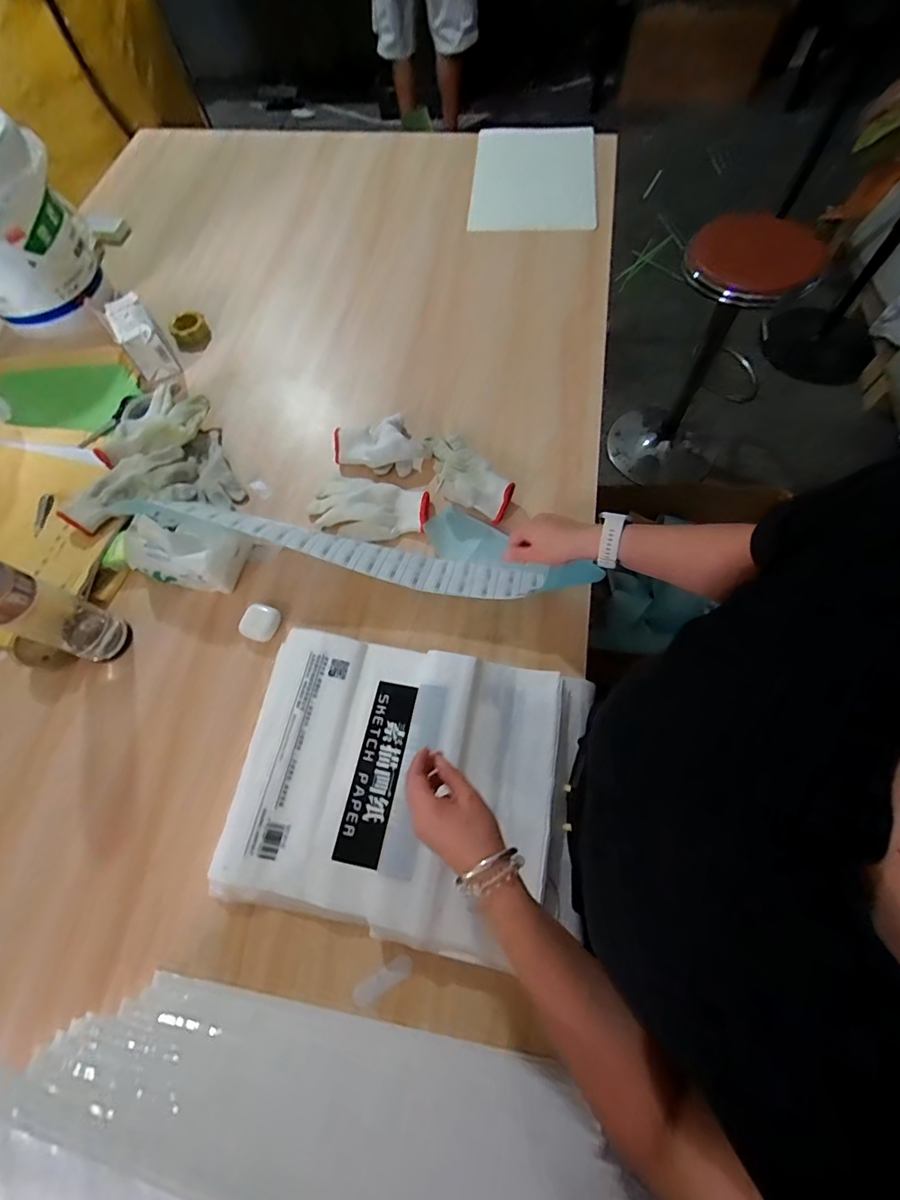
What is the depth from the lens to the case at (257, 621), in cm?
64.9
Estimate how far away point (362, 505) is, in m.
0.693
